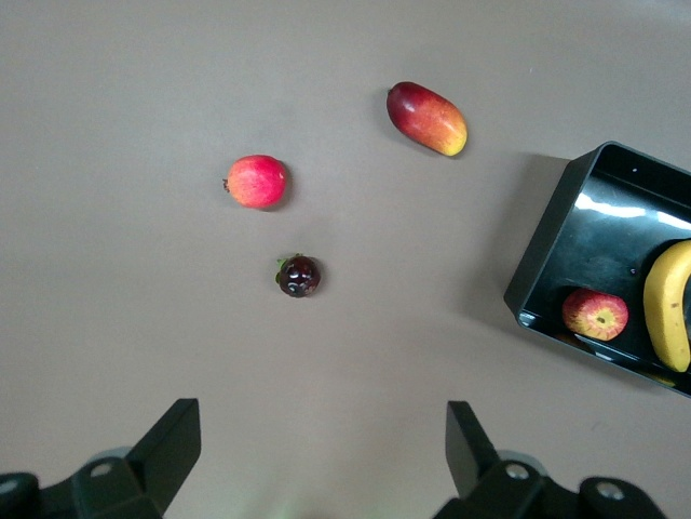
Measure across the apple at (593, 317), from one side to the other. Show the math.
Real span ≈ 6.1 cm
Edges: (588, 336), (600, 292)
Span in pixels = √((600 − 588)² + (336 − 292)²) = 46 px
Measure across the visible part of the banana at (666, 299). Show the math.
Real span ≈ 16.1 cm
Edges: (666, 249), (666, 366)
Span in pixels = 366 − 249 = 117 px
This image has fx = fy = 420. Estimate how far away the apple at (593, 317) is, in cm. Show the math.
Distance = focal length × real span ÷ span in pixels = 420 × 6.1 ÷ 46 = 55.7 cm
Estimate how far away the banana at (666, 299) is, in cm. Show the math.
Distance = focal length × real span ÷ span in pixels = 420 × 16.1 ÷ 117 = 57.8 cm
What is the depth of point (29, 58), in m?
0.626
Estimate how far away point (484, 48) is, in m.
0.568
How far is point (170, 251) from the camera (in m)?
0.649
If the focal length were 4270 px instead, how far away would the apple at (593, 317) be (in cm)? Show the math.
Distance = focal length × real span ÷ span in pixels = 4270 × 6.1 ÷ 46 = 566.2 cm
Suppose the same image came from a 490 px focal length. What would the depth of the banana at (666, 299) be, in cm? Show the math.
Distance = focal length × real span ÷ span in pixels = 490 × 16.1 ÷ 117 = 67.4 cm
